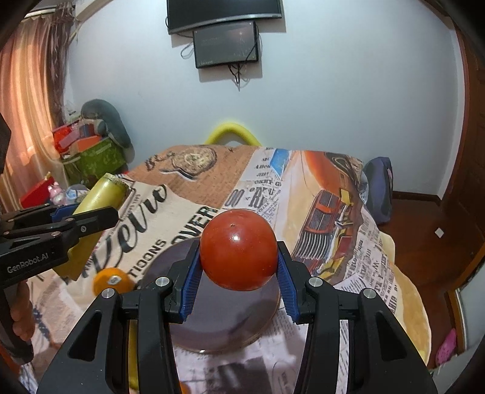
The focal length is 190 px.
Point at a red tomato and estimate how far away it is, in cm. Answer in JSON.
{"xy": [238, 242], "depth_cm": 9.3}
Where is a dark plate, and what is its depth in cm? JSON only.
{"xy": [226, 320], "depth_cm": 19.9}
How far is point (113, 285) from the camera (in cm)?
19.5
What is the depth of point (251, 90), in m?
1.039
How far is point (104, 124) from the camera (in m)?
1.139
